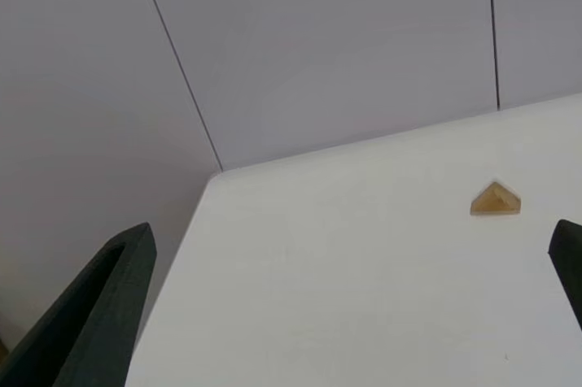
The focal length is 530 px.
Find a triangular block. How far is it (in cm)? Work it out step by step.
Pixel: (496, 199)
Edge pixels: (475, 199), (518, 197)
Span in the image = √((518 − 475)² + (199 − 197)²) = 43 px
Physical span ≈ 4.1 cm
Depth = focal length × physical span ÷ span in the image = 530 × 4.1 ÷ 43 = 50.5 cm
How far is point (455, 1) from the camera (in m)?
0.63
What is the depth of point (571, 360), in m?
0.36
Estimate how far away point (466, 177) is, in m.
0.59
